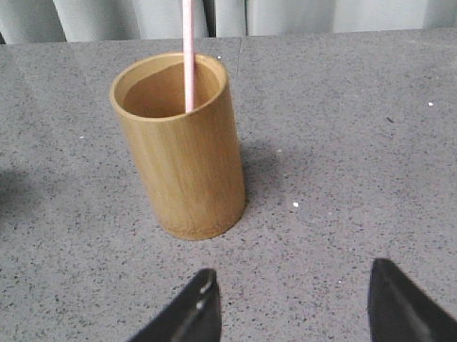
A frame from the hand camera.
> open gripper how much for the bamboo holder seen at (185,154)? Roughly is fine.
~8 cm
